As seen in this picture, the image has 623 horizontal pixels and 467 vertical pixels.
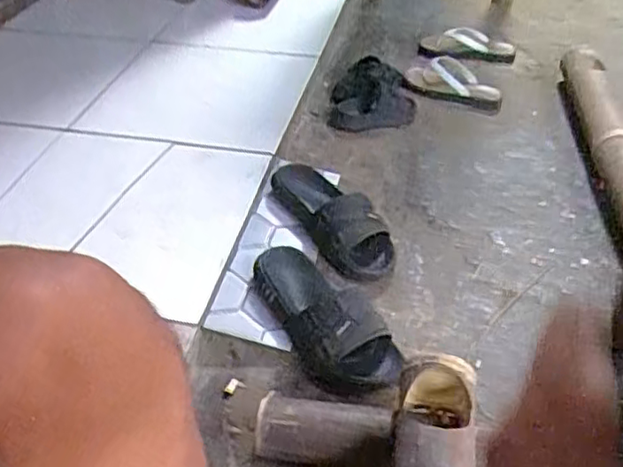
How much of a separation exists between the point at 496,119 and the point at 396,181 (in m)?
0.31

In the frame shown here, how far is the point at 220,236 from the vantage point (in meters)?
1.08

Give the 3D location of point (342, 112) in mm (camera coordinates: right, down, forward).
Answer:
(63, -242, 1301)

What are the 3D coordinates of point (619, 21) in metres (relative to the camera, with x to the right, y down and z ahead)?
(0.674, -0.465, 1.424)

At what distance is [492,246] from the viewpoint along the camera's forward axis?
103.0 centimetres

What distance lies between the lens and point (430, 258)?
1050 mm

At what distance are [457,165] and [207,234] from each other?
468mm

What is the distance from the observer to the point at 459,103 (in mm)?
1379

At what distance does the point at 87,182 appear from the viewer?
3.726 feet

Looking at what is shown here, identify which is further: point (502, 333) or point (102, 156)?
point (102, 156)

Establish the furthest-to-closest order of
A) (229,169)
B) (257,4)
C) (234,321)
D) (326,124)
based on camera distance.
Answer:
(257,4), (326,124), (229,169), (234,321)

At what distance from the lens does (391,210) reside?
3.738ft

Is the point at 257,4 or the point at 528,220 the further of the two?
the point at 257,4

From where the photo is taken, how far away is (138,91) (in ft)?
5.29

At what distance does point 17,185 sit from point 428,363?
0.83m

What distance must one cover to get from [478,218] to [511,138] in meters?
0.24

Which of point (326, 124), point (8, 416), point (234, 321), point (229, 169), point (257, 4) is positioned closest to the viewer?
point (8, 416)

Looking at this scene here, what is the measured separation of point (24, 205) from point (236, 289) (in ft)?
1.64

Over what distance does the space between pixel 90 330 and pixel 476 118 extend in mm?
1210

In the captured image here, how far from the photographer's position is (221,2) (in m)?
1.56

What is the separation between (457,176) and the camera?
118.4 cm

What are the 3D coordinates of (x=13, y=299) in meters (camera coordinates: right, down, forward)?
(-0.128, 0.028, 0.279)

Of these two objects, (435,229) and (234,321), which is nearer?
(234,321)
